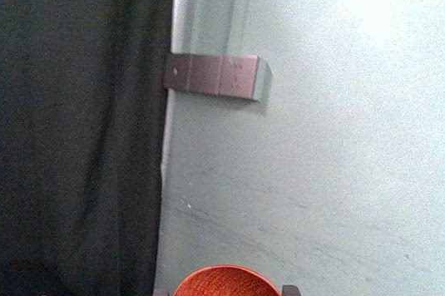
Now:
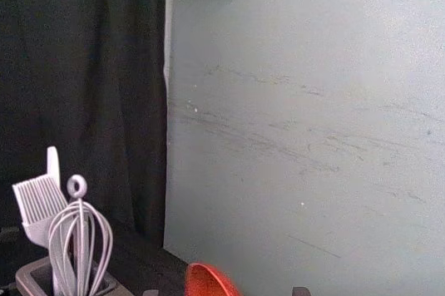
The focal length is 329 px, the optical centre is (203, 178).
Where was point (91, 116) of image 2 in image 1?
[88, 206]
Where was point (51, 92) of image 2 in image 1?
[52, 184]
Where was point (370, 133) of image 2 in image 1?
[352, 249]
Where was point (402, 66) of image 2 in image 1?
[379, 193]
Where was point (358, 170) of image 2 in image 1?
[341, 282]
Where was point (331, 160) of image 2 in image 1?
[316, 270]
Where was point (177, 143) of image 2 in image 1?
[169, 233]
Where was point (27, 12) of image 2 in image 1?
[40, 115]
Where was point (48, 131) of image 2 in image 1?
[45, 219]
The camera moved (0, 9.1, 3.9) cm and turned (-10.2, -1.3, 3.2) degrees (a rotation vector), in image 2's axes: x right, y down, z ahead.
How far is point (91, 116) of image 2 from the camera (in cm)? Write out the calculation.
Match in image 1: (88, 206)
Lens distortion: small
With the camera's turn undone = (88, 206) rotated by (10.2, 1.3, -3.2) degrees = (97, 153)
Shift in y = 153 − 116 = 37 px
Pixels from centre = 153 − 178 = -25 px
Depth = (focal length × move down − pixels from centre × move ahead) ÷ shift = (329 × 9.1 − (-25) × 3.9) ÷ 37 = (2993.9 − (-97.5)) ÷ 37 = 3091.4 ÷ 37 = 83.6 cm
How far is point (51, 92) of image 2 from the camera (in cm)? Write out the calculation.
Match in image 1: (52, 184)
Lens distortion: small
With the camera's turn undone = (52, 184) rotated by (10.2, 1.3, -3.2) degrees = (58, 134)
Shift in y = 134 − 92 = 42 px
Pixels from centre = 134 − 178 = -44 px
Depth = (focal length × move down − pixels from centre × move ahead) ÷ shift = (329 × 9.1 − (-44) × 3.9) ÷ 42 = (2993.9 − (-171.6)) ÷ 42 = 3165.5 ÷ 42 = 75.4 cm
